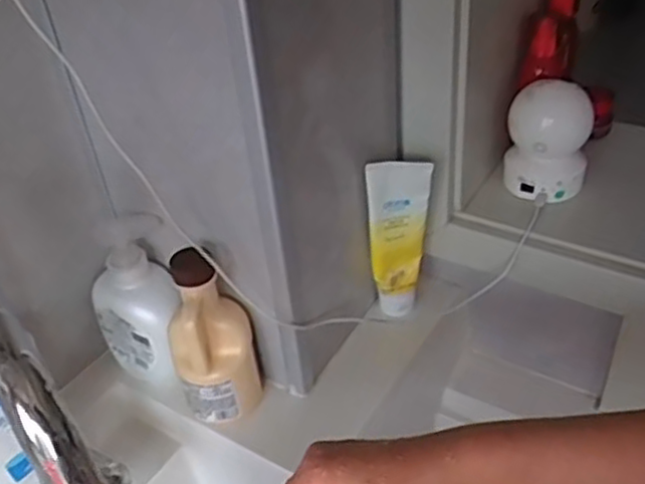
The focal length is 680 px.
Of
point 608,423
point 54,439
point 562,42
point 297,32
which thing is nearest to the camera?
point 54,439

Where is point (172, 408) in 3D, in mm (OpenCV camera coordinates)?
(-141, 156, 641)

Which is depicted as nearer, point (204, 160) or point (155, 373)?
point (204, 160)

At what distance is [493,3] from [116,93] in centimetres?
41.4

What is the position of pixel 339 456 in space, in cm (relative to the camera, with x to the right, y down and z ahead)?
(1.0, 12.6, 40.0)

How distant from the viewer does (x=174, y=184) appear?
22.13 inches

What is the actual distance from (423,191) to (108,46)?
11.67 inches

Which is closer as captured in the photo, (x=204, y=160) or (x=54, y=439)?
(x=54, y=439)

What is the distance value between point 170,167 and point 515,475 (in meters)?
0.344

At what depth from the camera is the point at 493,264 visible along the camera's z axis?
0.689m

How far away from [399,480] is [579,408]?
0.446 metres

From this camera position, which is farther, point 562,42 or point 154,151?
point 562,42

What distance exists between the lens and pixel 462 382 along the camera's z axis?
83.5 centimetres

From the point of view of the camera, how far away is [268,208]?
519 millimetres

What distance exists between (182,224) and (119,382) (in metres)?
0.187

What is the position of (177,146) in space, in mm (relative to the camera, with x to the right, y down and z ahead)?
(-114, -75, 534)

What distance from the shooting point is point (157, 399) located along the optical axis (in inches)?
25.56

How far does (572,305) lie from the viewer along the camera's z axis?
26.37 inches

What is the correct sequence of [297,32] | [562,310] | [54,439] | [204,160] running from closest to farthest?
1. [54,439]
2. [204,160]
3. [297,32]
4. [562,310]

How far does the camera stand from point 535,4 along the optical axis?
710 millimetres

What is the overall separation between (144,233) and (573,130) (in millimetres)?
427

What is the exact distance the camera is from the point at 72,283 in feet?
2.109

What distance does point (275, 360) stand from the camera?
62.4cm
